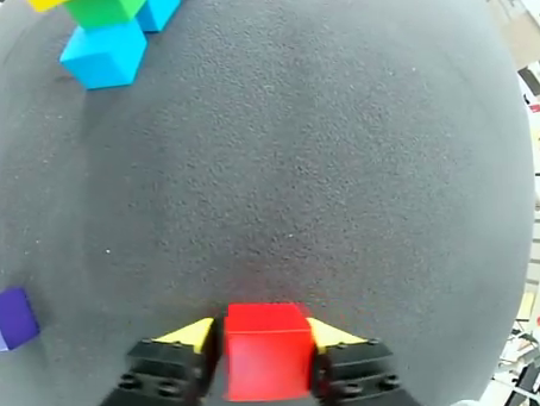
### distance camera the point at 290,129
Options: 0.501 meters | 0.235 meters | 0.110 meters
0.110 meters

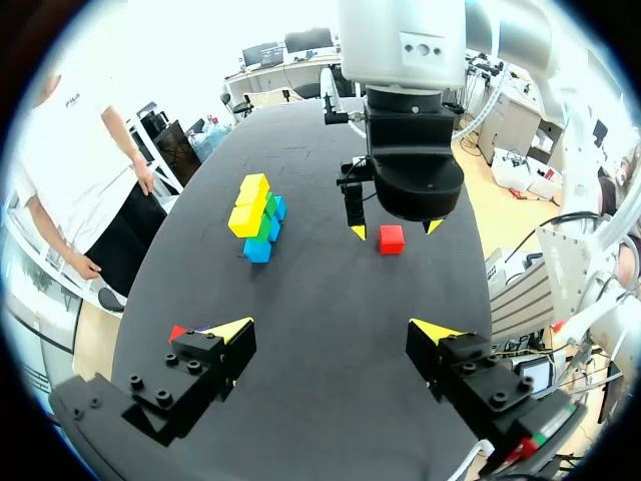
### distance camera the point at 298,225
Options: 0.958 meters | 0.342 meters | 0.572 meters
0.342 meters

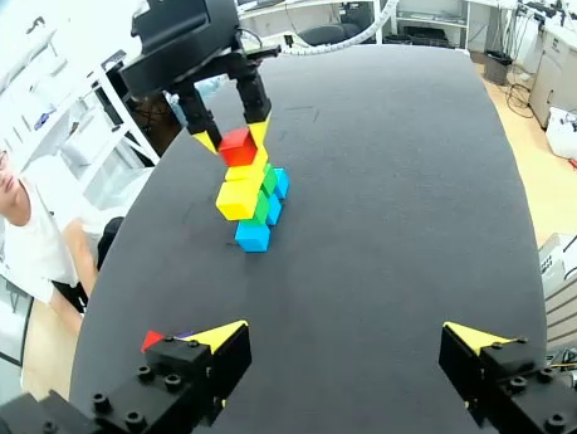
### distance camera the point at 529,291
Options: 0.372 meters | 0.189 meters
0.189 meters

